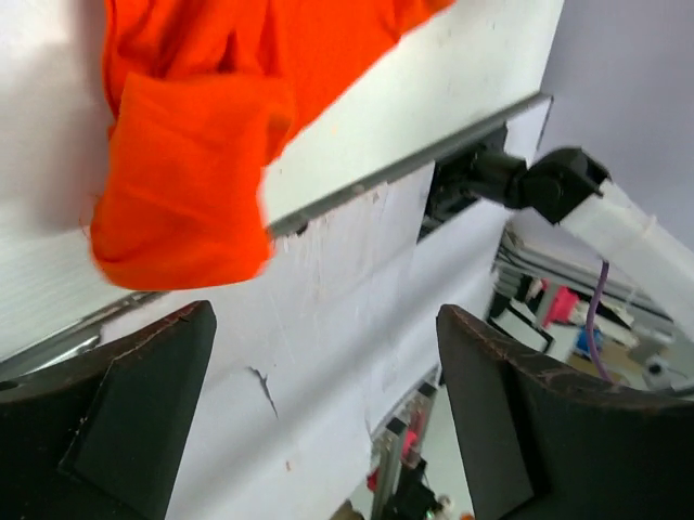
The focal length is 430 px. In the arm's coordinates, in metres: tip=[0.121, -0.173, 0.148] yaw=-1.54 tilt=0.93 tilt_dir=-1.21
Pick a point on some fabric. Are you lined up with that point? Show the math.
Fabric: pixel (213, 81)
Where the gripper would land if it went straight down: (207, 248)
Error right in the image ~ 0.030 m
Error up in the image ~ 0.060 m
Image right, in the arm's axes = (cos(yaw), sin(yaw)) = (cos(-1.54), sin(-1.54)) = (0.031, -1.000)
Image up, in the arm's axes = (-sin(yaw), cos(yaw)) = (1.000, 0.031)
Move = error right * image right + error up * image up = 0.030 * (0.031, -1.000) + 0.060 * (1.000, 0.031) = (0.061, -0.028) m
Target = tip + move = (0.121, -0.173) + (0.061, -0.028) = (0.182, -0.201) m
Length of the move = sqrt(0.061**2 + (-0.028)**2) = 0.067 m
Lined up (within 0.02 m)? 0.067 >= 0.02, so no
